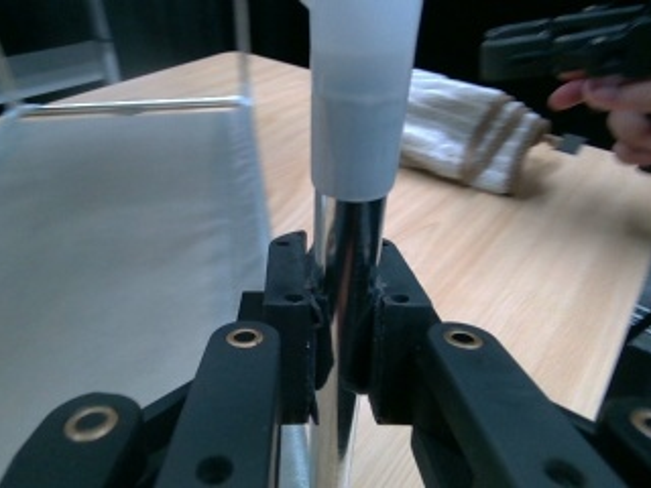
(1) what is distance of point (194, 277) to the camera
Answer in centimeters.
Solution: Maybe 28.6 centimeters.
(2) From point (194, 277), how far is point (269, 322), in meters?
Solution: 0.220 meters
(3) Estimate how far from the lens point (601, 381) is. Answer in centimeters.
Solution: About 24.6 centimeters from the camera.
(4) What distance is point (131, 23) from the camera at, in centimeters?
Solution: Its depth is about 193.4 centimeters.
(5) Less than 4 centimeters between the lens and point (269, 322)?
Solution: nope
